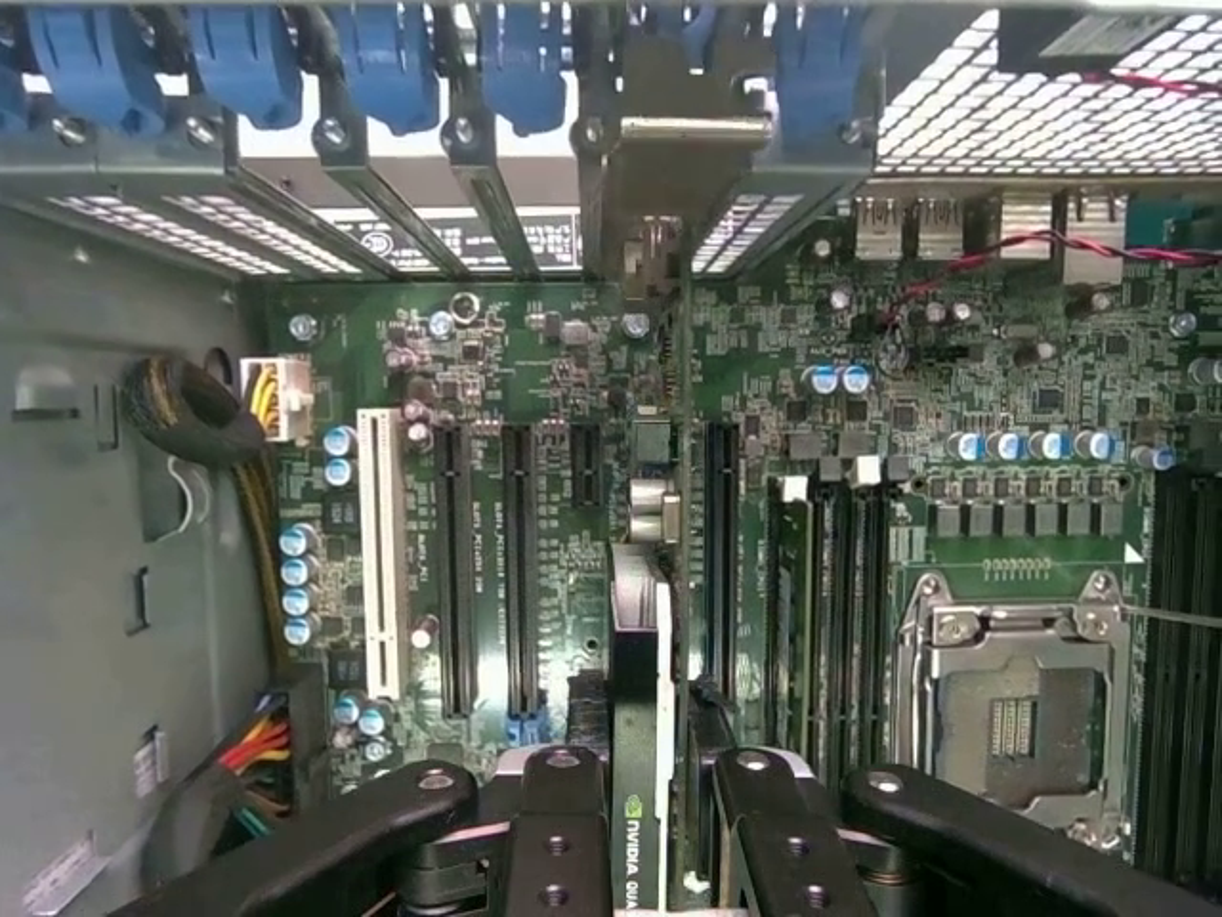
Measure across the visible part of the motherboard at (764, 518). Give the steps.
Physical size ≈ 27.6 cm
Edge pixels: (279, 479), (1155, 551)
Size in pixels = √((1155 - 279)² + (551 - 479)²) = 879 px
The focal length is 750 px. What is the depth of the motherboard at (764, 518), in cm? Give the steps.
Distance = focal length · physical size / size in pixels = 750 · 27.6 / 879 = 23.5 cm
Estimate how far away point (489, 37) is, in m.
0.101
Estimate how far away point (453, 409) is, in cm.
22.9
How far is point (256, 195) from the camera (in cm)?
13.5
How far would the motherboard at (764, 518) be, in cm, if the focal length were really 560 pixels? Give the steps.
Distance = focal length · physical size / size in pixels = 560 · 27.6 / 879 = 17.6 cm
